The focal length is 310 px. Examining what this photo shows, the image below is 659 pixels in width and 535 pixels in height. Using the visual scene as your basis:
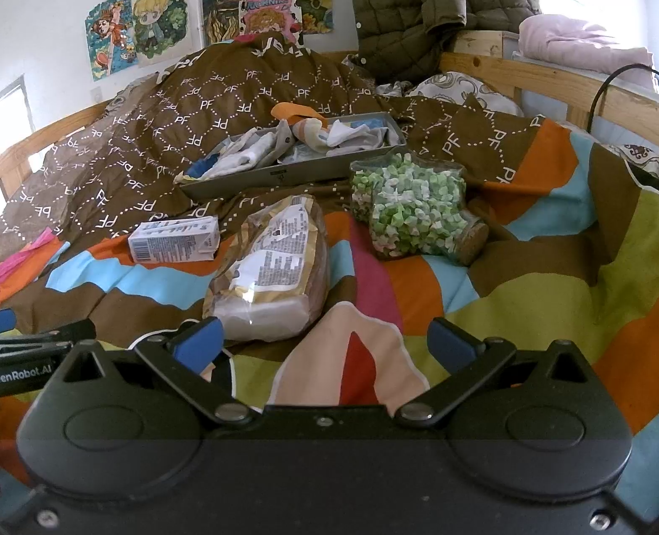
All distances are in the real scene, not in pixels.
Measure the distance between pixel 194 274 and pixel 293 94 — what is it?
0.62m

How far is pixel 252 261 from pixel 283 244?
1.16 inches

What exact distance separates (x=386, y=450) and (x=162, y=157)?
2.504ft

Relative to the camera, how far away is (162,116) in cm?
70.1

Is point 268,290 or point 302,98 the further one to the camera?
point 302,98

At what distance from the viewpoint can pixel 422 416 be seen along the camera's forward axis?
5.6 centimetres

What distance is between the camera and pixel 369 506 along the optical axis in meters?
0.04

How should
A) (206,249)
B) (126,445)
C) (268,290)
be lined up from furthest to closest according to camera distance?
(206,249) → (268,290) → (126,445)

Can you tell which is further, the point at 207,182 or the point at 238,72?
the point at 238,72

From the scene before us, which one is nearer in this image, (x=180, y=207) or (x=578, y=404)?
(x=578, y=404)

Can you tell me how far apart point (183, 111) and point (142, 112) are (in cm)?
19.1

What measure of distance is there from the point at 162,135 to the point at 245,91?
26.0cm

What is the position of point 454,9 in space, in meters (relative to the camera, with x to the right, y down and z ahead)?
(0.377, -0.769, 0.649)

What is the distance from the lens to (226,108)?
0.71m

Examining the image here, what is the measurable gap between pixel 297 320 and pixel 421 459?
0.607 feet

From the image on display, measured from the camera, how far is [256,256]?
236 millimetres

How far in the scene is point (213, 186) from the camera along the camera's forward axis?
1.468 feet

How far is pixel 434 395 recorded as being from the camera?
0.206 ft

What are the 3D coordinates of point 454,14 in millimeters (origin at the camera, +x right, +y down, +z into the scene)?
(373, -750, 654)

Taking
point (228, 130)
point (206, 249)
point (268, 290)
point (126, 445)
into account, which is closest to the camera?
point (126, 445)

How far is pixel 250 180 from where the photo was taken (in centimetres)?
44.7

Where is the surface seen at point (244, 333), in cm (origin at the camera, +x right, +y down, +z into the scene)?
(-6.3, 5.0, 22.8)

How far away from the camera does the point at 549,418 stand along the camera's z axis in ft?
0.15
